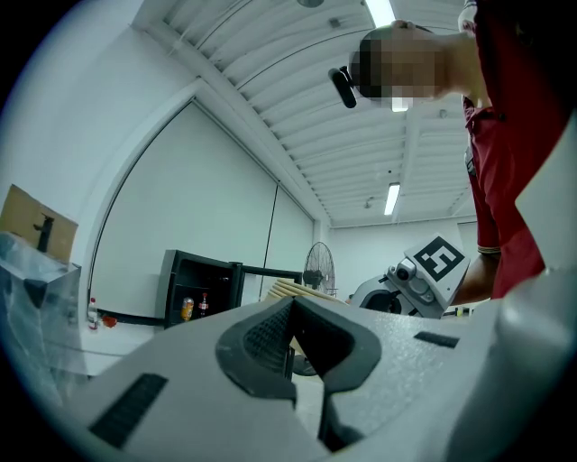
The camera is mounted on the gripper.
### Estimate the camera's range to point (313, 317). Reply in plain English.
The estimated depth of point (313, 317) from the camera is 0.3 ft.

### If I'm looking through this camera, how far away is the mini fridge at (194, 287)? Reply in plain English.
Measured from the camera, the mini fridge at (194, 287) is 2.3 ft away.

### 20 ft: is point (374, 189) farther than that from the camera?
Nope

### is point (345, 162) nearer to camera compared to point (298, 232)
Yep

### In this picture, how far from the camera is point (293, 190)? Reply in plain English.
Point (293, 190) lies at roughly 9.1 ft from the camera.

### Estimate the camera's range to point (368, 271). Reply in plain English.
The range from the camera to point (368, 271) is 11.8 ft.

